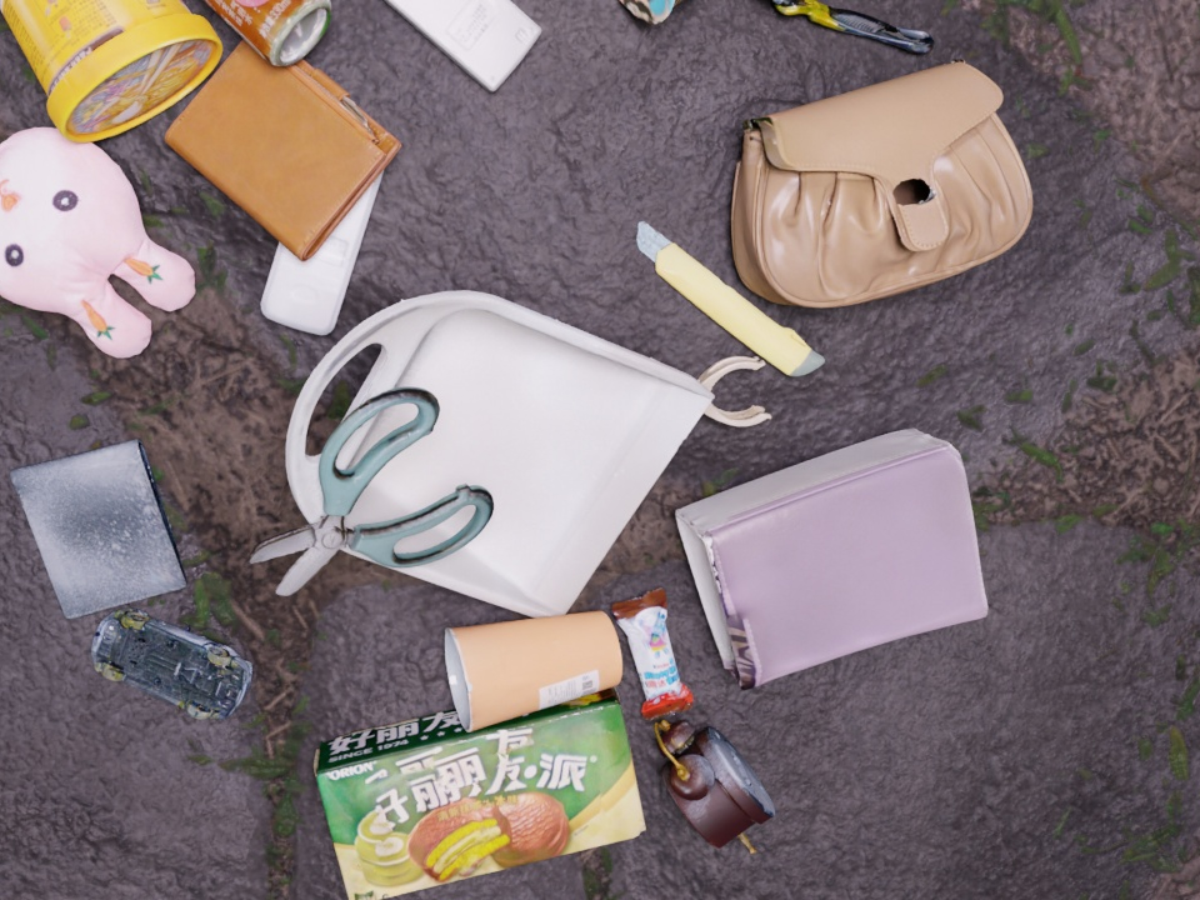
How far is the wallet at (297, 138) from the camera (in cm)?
78.0
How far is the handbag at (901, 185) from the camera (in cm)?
80.4
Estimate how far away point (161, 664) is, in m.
0.846
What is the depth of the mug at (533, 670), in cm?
86.6
